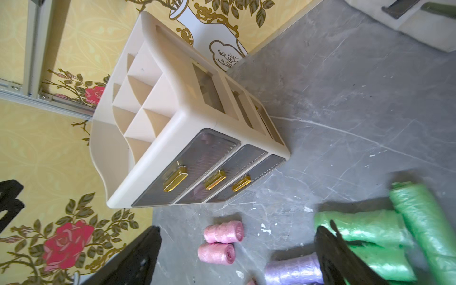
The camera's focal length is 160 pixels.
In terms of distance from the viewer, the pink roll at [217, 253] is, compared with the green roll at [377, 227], farther.
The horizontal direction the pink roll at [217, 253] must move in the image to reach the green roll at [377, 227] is right.
